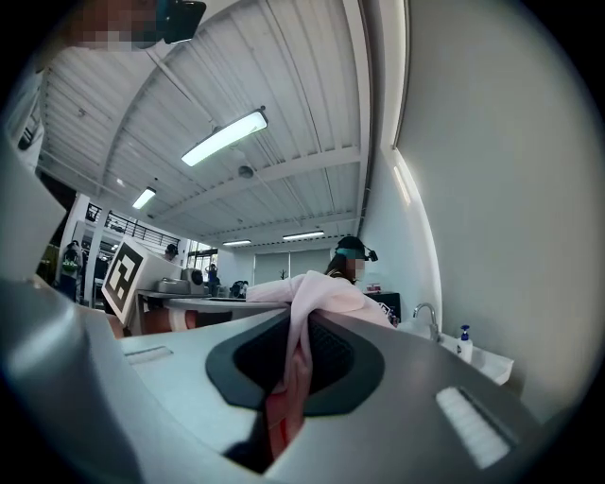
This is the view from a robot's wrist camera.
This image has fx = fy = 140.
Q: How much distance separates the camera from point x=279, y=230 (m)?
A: I'd estimate 4.132m.
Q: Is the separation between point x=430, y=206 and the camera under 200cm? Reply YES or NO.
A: YES
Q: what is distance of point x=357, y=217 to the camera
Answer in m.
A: Roughly 3.414m.
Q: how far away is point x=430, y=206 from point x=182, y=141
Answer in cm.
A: Roughly 294.9cm.
